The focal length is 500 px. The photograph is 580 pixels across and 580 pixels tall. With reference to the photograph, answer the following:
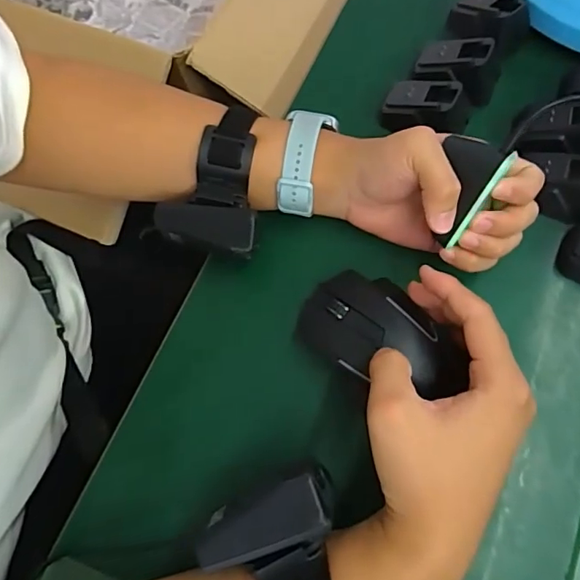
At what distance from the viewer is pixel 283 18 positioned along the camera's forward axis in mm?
459

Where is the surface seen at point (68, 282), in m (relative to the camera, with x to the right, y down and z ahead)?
(-0.206, -0.012, 0.508)

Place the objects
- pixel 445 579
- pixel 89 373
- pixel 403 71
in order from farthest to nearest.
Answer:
pixel 89 373
pixel 403 71
pixel 445 579

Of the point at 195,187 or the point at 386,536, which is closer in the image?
the point at 386,536

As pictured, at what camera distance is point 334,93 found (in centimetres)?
41.1

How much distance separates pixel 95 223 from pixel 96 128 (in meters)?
0.13

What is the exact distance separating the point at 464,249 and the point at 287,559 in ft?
0.65

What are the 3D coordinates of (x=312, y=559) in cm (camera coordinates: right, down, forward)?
(1.4, 12.9, 25.7)

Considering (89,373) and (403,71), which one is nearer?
(403,71)

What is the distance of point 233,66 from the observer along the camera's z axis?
43.8cm

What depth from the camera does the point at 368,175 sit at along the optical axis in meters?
0.31

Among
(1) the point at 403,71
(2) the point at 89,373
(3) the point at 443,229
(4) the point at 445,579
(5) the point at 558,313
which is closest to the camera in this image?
(4) the point at 445,579

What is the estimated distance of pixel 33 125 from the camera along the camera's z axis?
1.174 ft

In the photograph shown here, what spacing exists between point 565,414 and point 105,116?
14.42 inches

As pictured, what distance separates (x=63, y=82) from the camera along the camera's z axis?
348 millimetres

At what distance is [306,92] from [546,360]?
0.29 metres

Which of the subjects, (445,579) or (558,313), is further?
(558,313)

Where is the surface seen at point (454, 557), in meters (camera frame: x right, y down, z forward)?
(0.079, 0.124, 0.239)

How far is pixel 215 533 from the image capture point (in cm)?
26.4

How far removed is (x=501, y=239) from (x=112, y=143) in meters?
0.27

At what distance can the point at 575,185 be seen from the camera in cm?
31.2

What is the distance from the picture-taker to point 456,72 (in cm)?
36.1

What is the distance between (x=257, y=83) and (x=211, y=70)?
4.0 centimetres
